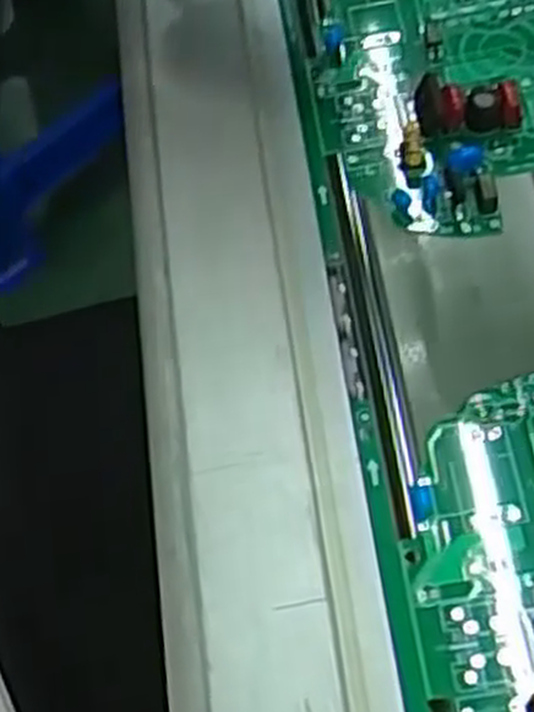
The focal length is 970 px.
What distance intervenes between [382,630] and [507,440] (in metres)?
0.053

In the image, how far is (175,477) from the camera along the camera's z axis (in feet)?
0.748

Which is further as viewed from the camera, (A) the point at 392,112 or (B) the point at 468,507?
(A) the point at 392,112

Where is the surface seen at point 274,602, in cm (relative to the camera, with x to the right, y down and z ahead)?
(0.2, 5.2, 21.2)

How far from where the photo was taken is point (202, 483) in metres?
0.226

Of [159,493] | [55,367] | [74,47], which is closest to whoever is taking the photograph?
[159,493]

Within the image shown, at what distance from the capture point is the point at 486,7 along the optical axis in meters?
0.280

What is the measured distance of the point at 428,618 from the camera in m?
0.219

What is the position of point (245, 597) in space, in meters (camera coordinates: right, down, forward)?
(-0.005, 0.052, 0.213)

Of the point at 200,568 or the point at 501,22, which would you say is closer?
the point at 200,568

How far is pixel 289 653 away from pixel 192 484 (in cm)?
4.3

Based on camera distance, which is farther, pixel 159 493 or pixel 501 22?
pixel 501 22

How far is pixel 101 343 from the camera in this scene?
423 mm

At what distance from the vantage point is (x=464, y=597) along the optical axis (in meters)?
0.220

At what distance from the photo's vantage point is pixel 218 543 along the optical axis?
219 mm

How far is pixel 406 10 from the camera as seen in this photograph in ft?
0.930

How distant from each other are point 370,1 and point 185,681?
0.642 ft

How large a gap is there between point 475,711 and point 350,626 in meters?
0.031

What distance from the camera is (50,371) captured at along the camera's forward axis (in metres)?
0.424

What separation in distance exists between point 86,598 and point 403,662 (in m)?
0.241

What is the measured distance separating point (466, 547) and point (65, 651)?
259 millimetres

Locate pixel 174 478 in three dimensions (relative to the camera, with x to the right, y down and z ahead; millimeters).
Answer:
(-22, 28, 228)

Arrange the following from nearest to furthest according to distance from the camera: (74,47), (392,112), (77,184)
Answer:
1. (392,112)
2. (77,184)
3. (74,47)
